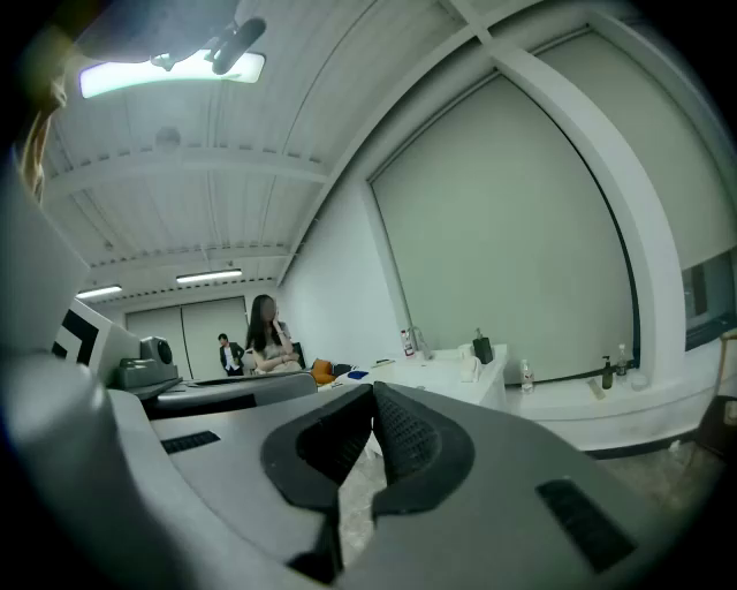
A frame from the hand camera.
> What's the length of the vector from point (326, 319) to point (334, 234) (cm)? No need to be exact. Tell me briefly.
The actual distance between point (326, 319) and point (334, 234) is close to 132cm.
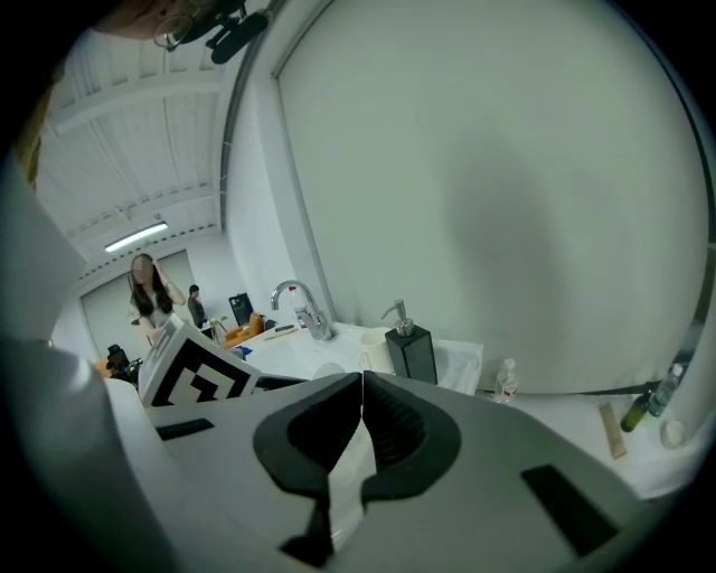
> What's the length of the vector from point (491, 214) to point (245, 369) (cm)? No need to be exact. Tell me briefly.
The actual distance between point (491, 214) and point (245, 369) is close to 57cm.
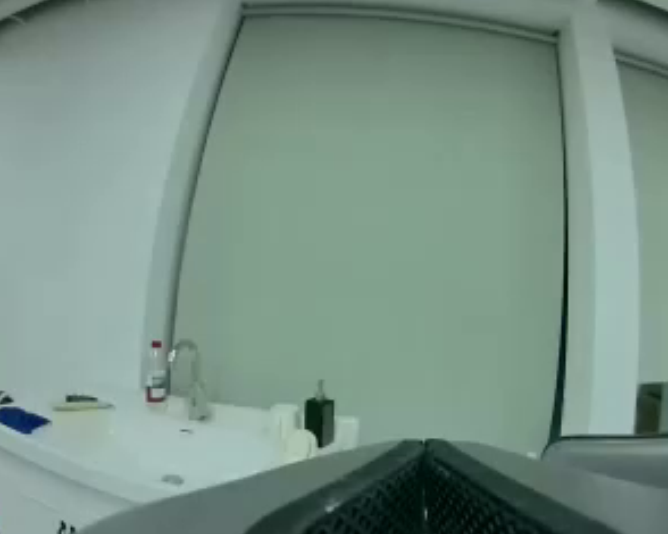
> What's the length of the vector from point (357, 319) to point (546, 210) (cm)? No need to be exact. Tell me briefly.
The actual distance between point (357, 319) and point (546, 210) is close to 95cm.
